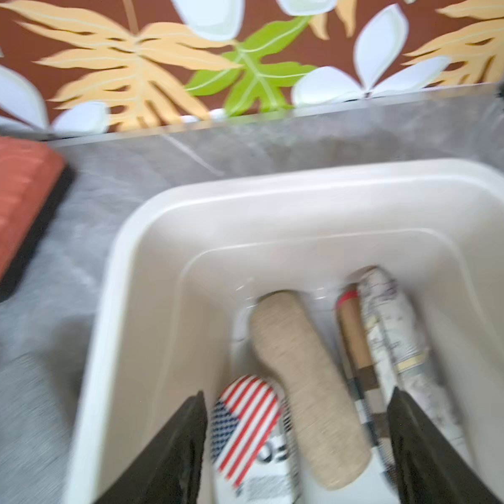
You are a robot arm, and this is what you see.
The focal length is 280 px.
- For someone standing behind the camera and looking the same way, is the plaid case at x=356, y=349 to their left or right?
- right
- For a person standing where the camera is and facing the same way, which hand, left or right, is nearer to the plaid case at x=356, y=349?
- right
